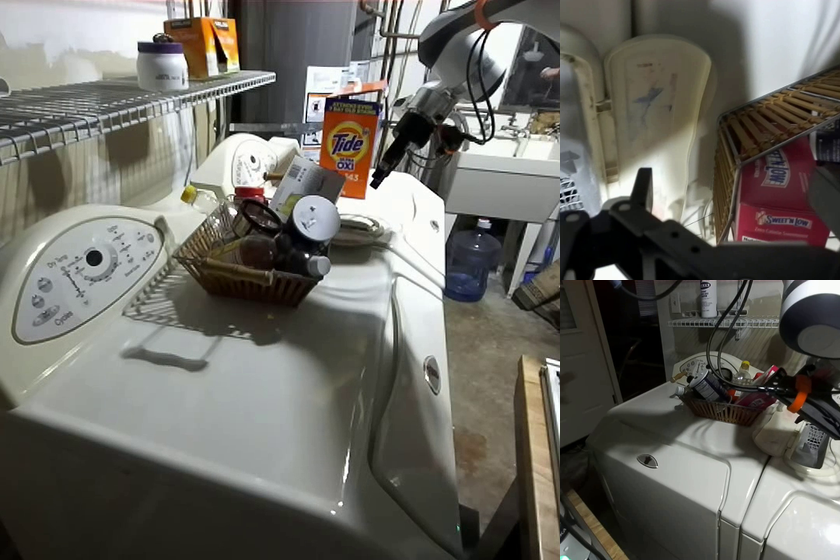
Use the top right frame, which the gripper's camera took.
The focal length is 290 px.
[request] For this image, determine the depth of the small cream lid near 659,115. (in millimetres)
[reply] 301 mm
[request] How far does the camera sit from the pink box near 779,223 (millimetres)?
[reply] 229 mm
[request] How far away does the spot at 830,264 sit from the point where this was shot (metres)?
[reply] 0.088 m
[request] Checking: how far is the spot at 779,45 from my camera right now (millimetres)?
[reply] 334 mm
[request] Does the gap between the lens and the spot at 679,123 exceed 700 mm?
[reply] No
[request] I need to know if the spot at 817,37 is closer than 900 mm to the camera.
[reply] Yes
